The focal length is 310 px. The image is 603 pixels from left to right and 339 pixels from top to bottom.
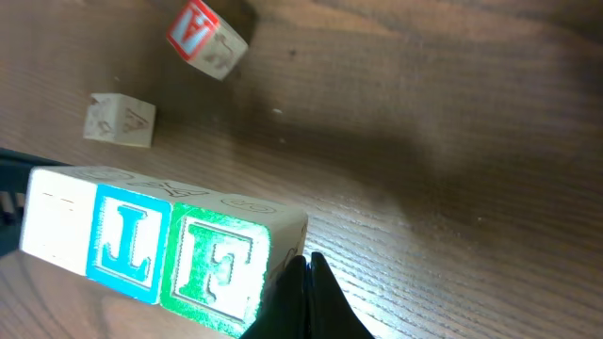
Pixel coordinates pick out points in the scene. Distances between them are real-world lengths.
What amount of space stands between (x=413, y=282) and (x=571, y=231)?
6.6cm

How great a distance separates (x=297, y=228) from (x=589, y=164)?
12.4 centimetres

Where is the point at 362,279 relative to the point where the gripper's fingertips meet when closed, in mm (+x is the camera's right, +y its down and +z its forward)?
(32, 20, 57)

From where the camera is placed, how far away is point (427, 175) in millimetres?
145

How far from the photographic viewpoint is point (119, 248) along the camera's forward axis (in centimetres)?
8.4

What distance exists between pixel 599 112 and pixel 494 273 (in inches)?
3.07

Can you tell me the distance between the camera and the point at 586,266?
0.119 m

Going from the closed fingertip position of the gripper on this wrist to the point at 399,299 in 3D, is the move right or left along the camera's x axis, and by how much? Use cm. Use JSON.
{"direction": "right", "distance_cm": 4.8}

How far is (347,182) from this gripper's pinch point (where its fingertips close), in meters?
0.074

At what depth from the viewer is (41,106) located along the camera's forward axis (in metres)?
0.271

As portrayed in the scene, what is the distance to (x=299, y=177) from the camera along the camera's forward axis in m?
0.170

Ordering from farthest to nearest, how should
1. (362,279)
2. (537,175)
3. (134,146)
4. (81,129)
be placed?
(81,129) → (134,146) → (362,279) → (537,175)

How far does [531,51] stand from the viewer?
0.133 metres

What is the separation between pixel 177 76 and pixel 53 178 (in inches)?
5.27

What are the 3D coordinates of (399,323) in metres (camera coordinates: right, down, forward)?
(0.048, 0.073, 0.143)

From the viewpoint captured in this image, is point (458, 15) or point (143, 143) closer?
point (458, 15)

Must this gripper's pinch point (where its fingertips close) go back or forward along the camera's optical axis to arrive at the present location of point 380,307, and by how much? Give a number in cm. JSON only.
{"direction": "forward", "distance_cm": 5.2}

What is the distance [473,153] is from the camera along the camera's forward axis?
0.138 meters

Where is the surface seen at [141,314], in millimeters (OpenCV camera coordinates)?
(-106, 99, 204)

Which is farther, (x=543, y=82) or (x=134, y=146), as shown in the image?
(x=134, y=146)

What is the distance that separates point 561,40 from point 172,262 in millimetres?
172

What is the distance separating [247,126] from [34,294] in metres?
0.236

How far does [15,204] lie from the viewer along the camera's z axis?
0.111 m

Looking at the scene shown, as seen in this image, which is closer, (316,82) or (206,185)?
(316,82)

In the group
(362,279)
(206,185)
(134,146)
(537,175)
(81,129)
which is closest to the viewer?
(537,175)

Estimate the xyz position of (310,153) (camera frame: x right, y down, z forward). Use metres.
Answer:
(0.006, -0.008, 0.169)

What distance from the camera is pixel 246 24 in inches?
7.60
